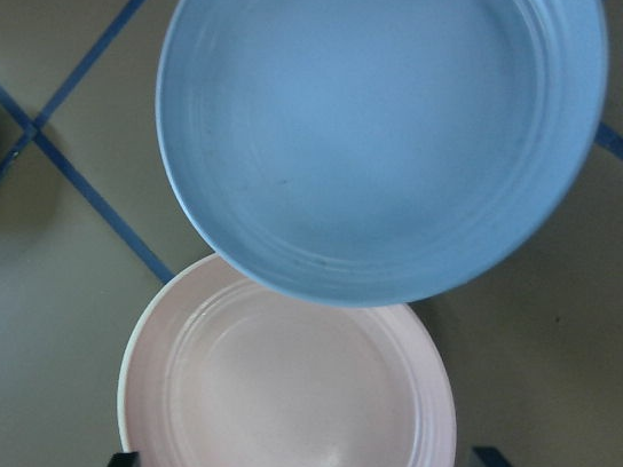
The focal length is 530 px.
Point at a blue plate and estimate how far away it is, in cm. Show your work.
Location: (364, 148)
Edges: (162, 149), (588, 149)
Apparent size = 588 − 162 = 426 px
True size ≈ 18.9 cm
Depth = focal length × true size ÷ apparent size = 530 × 18.9 ÷ 426 = 23.5 cm
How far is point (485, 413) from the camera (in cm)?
30.7
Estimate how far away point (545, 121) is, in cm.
23.1
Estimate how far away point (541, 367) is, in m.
0.30
